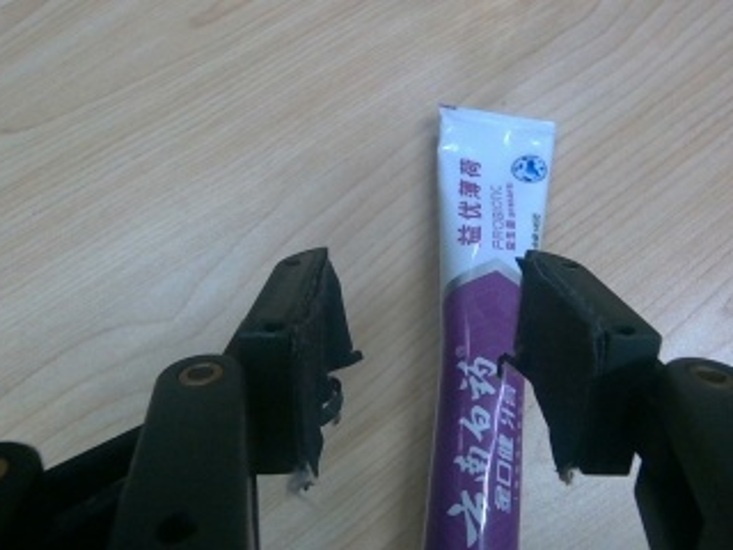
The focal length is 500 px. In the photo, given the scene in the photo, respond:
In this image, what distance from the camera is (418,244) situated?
0.621 feet

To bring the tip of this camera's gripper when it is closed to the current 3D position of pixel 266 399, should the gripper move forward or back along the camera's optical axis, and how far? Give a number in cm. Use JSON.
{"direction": "back", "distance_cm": 3.4}

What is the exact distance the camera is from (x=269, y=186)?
197 mm

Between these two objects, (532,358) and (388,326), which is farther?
(388,326)

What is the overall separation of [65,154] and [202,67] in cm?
6.6

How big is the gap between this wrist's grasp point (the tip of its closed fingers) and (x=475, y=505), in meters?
0.074

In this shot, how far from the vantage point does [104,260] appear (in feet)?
0.638

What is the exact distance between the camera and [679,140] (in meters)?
0.193

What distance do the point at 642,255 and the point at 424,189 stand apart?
0.282 feet

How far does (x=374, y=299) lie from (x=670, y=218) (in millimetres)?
117

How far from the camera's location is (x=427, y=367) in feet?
0.588

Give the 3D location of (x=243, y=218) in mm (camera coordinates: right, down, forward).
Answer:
(-48, -22, 195)

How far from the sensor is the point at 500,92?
202 mm

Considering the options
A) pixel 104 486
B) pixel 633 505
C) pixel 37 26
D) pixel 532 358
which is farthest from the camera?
pixel 37 26

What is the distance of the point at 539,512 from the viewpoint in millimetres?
167

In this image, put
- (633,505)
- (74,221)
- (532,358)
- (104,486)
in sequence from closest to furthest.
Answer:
(104,486) → (532,358) → (633,505) → (74,221)

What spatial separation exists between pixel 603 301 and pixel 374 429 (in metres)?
0.113

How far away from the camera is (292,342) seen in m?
0.076

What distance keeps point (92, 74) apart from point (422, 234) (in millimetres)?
156

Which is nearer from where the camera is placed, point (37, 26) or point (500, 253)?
point (500, 253)

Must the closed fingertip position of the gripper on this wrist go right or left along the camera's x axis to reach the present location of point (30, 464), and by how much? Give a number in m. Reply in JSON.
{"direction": "left", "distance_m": 0.052}

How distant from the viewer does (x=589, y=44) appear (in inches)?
8.07

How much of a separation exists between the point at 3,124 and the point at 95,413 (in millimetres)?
128

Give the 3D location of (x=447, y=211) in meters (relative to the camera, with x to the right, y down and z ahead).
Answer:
(0.029, -0.022, 0.174)

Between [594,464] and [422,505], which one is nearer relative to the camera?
[594,464]

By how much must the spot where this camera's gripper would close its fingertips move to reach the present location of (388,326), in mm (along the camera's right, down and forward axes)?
(-5, 17, 72)

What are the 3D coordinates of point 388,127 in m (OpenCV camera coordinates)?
(0.009, -0.060, 0.201)
